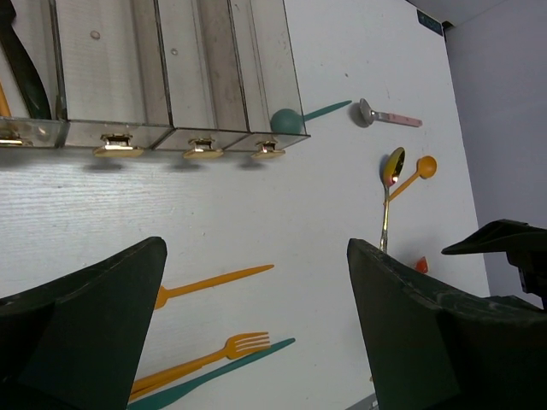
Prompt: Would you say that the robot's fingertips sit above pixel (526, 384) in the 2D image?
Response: yes

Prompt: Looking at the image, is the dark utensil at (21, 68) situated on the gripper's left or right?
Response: left

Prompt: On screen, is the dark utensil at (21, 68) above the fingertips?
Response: yes

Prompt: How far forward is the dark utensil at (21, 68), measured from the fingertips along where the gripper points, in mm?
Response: 178

